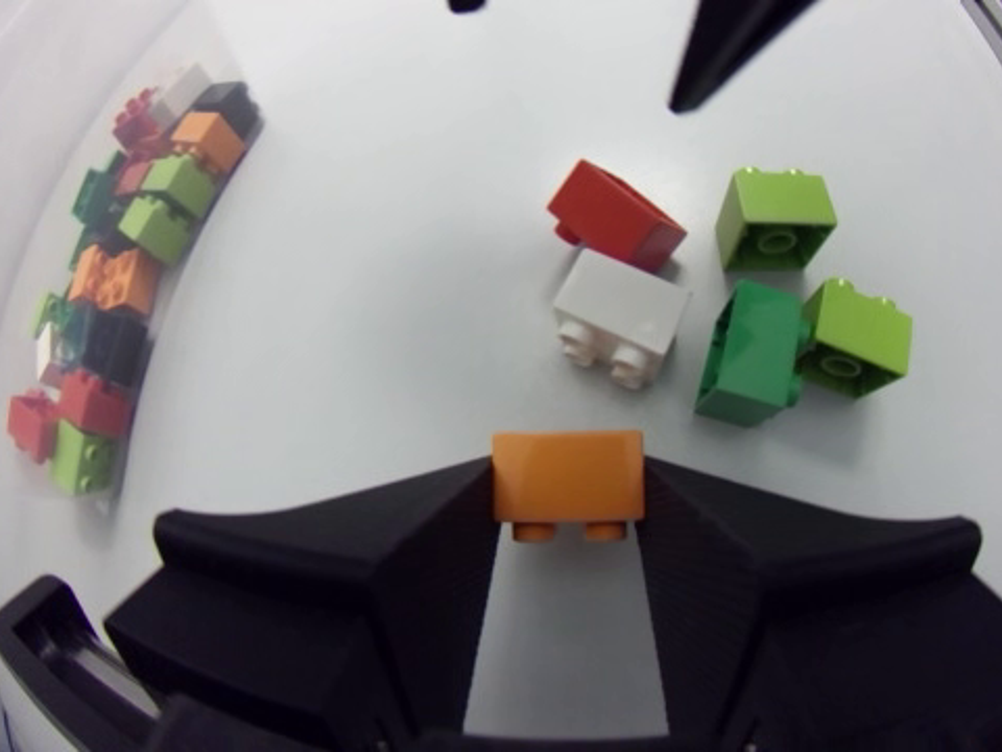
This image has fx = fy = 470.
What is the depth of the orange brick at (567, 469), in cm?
9.7
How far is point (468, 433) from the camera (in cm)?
14.4
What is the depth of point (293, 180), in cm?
18.9
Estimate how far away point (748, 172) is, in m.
0.132
